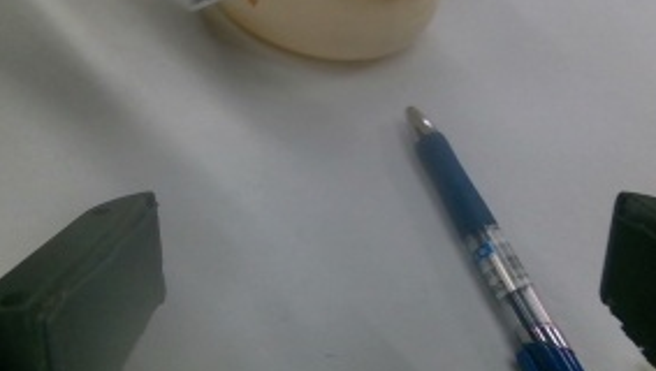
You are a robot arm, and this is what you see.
Operator: Between point (392, 144) and point (640, 209), how far is it (centimeters)? Answer in JSON.
Robot: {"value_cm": 10.3}
Operator: Between point (246, 325) and point (633, 230), how far is it (centimeters)? Answer in JSON.
Robot: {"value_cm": 8.8}
Operator: Between point (369, 133) and point (348, 209), how far is it (centimeters)? Answer in JSON.
Robot: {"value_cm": 3.6}
Operator: Could you estimate how much farther point (307, 277) is from the camera than point (640, 209) (centimeters)? Answer in JSON.
Robot: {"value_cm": 5.6}
Operator: Is point (369, 133) or point (633, 230) the nearer one? Answer in JSON.
Robot: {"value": "point (633, 230)"}
